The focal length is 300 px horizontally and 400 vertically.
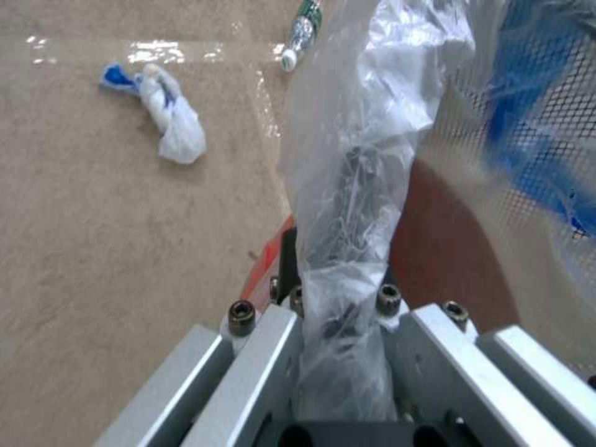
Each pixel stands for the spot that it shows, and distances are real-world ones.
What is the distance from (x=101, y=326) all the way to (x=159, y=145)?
22.6 cm

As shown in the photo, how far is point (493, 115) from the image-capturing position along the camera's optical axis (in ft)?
0.586

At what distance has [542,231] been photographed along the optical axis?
0.602 ft

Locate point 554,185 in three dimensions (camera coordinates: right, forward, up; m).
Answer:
(0.150, 0.175, 0.016)

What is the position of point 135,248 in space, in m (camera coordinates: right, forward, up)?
(-0.233, 0.438, -0.028)

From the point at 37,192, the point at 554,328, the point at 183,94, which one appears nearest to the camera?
the point at 554,328

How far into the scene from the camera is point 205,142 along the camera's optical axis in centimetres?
49.9

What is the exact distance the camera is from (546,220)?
18.1 cm

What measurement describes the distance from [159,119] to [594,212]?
0.513 metres

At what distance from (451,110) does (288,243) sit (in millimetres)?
125

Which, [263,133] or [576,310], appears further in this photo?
[263,133]

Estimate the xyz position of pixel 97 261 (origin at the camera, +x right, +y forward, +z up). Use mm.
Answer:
(-274, 415, -40)

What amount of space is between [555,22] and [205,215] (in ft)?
1.465

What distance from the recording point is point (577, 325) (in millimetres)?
176

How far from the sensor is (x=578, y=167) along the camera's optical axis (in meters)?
0.164

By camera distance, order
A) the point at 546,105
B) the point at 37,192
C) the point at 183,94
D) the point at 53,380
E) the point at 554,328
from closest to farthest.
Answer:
the point at 546,105
the point at 554,328
the point at 53,380
the point at 37,192
the point at 183,94

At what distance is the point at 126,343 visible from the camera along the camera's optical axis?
397 mm

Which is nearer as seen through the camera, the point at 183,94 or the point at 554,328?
the point at 554,328

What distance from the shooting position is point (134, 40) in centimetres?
54.8

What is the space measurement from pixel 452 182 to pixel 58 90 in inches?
22.09

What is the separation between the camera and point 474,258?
0.668ft

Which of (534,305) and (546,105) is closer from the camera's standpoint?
(546,105)

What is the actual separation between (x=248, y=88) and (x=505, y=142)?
0.509m
